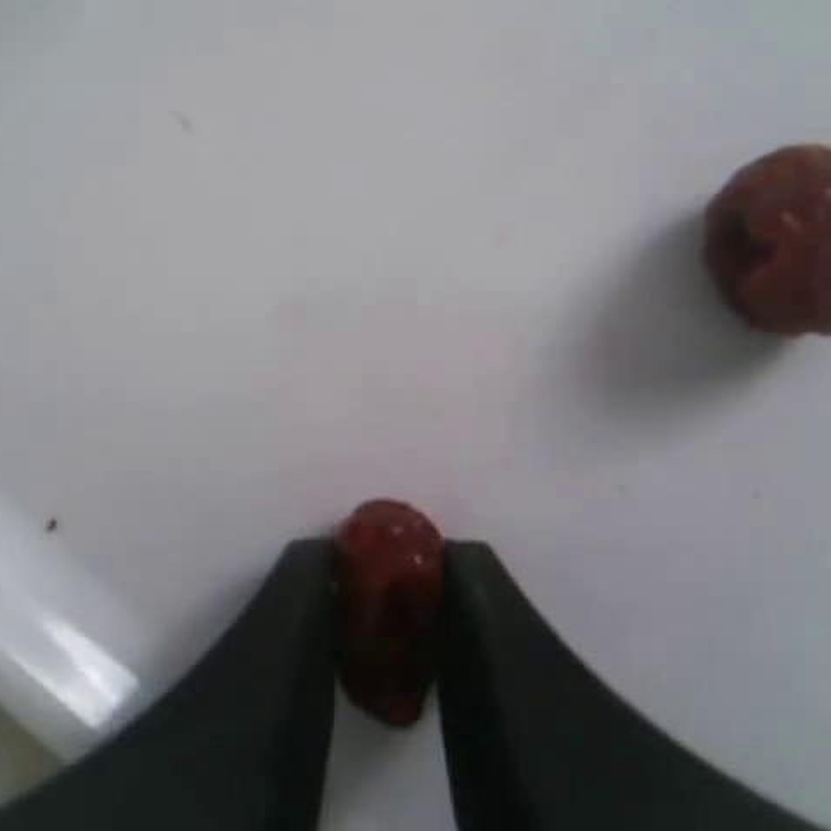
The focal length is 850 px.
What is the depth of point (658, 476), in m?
0.12
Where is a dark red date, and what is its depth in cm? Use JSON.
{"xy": [390, 605], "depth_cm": 10.7}
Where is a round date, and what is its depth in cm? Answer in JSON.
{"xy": [804, 239], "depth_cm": 10.3}
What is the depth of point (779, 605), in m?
0.13
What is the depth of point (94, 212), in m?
0.12
